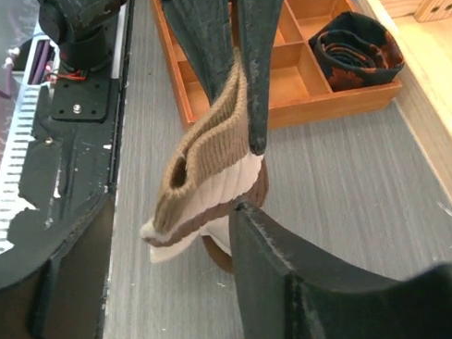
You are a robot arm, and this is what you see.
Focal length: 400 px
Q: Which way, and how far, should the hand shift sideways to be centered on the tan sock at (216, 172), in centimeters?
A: 1.7 right
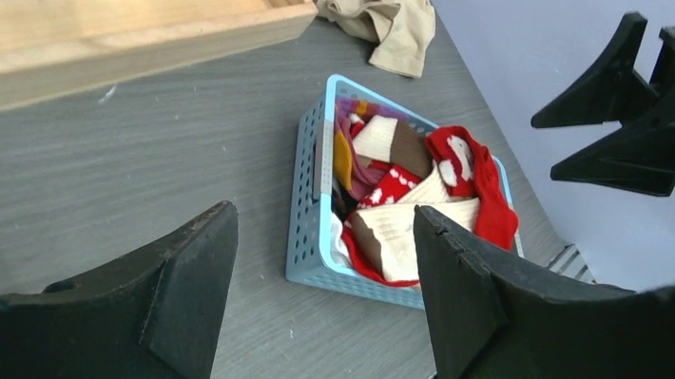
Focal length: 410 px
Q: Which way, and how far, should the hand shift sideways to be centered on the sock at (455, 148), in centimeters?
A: 13.9 right
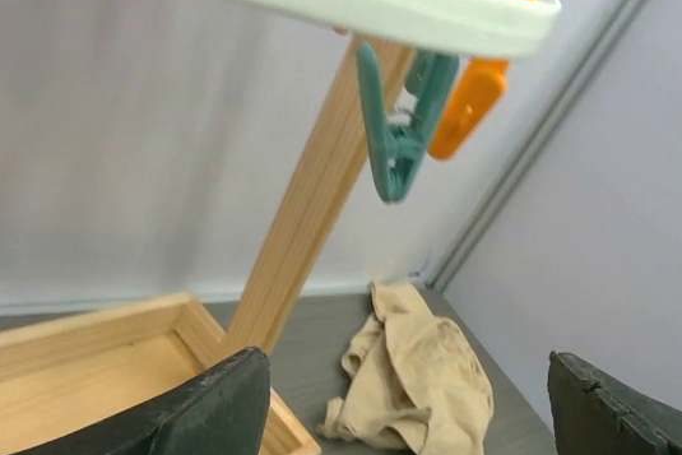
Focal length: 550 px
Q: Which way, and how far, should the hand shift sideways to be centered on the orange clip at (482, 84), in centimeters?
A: 2.9 right
